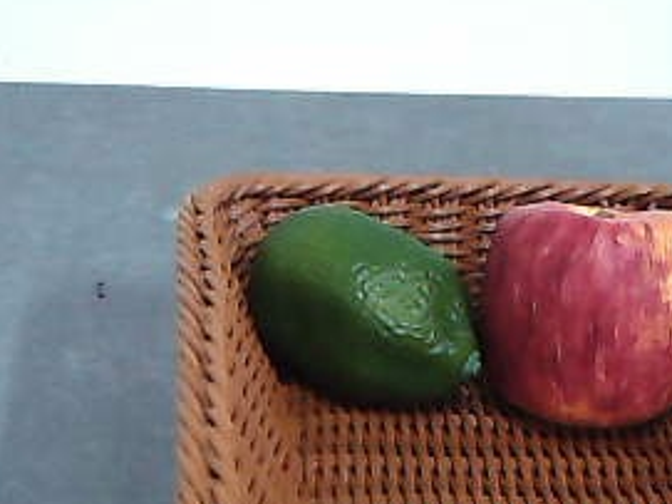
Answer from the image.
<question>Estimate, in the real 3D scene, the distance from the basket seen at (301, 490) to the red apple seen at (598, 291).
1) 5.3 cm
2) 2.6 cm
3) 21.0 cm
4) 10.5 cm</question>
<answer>4) 10.5 cm</answer>
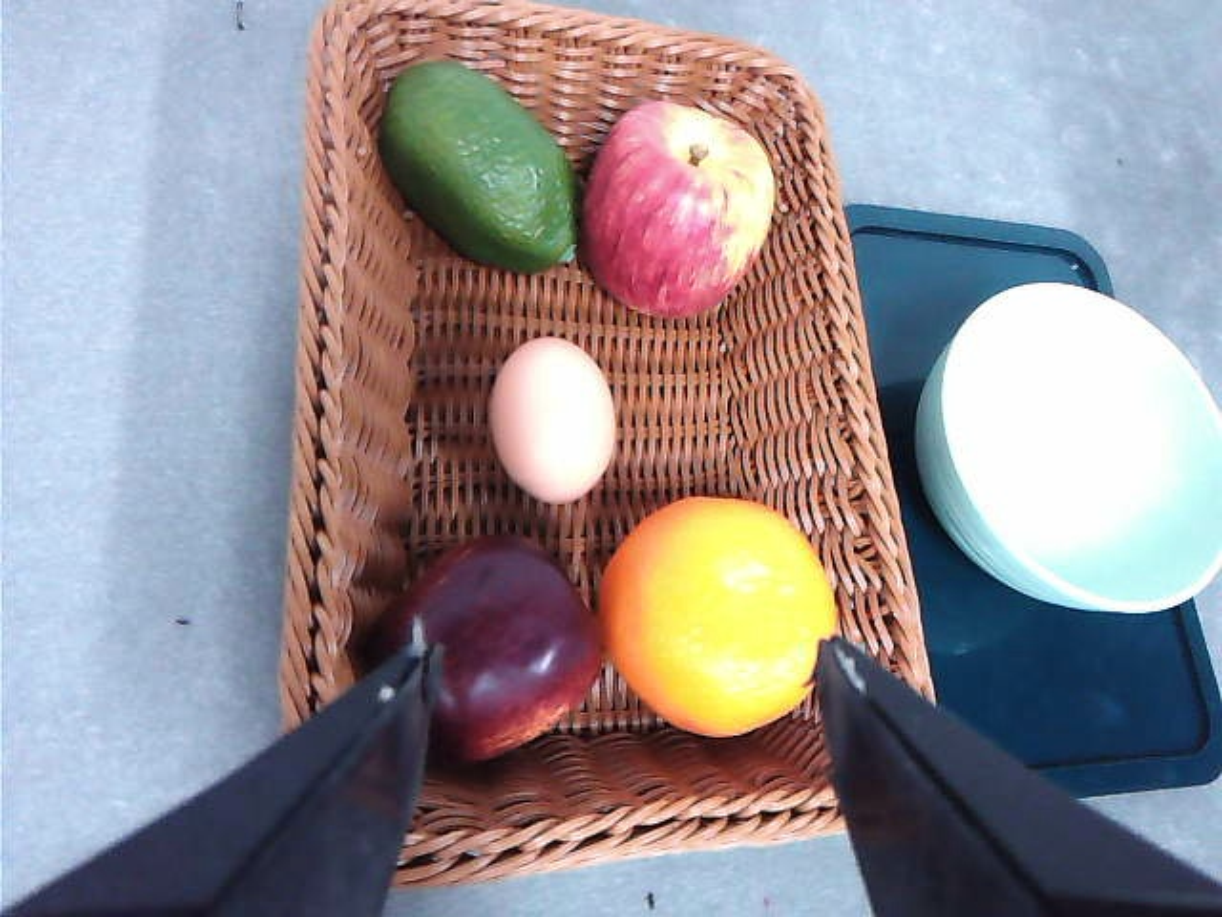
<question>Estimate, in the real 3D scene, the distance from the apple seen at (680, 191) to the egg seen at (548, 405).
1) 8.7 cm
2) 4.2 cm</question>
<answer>1) 8.7 cm</answer>
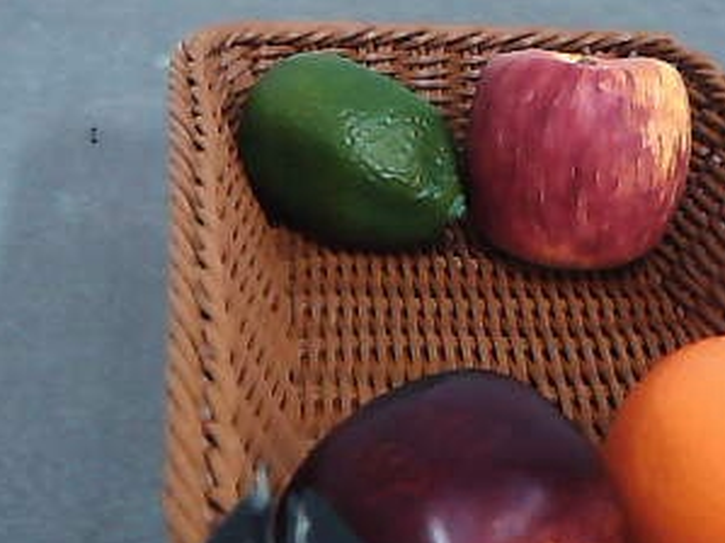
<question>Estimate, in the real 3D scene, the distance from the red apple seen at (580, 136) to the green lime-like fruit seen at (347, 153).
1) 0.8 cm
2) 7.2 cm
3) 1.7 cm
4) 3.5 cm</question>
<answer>2) 7.2 cm</answer>
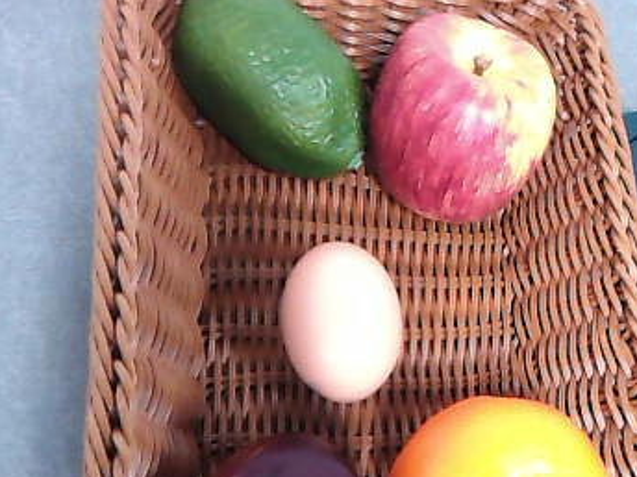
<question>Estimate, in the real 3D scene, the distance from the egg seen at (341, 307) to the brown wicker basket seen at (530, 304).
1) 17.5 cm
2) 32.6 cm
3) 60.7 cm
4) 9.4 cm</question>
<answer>4) 9.4 cm</answer>
